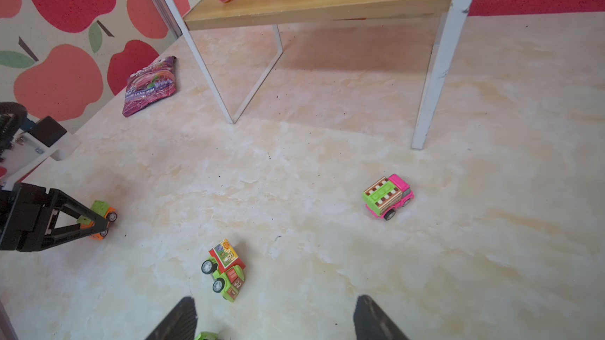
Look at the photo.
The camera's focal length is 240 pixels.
Question: If you stood in front of the camera facing into its lens, which hand would be on the side of the white post at <450, 28>: right or left?
A: left
B: right
Answer: A

Question: Suppose two copies of the white post at <450, 28> slid sideways at the same speed in opposite directions. Which way, right or left, is the one that exits the photo last going?
A: left
B: right
Answer: A

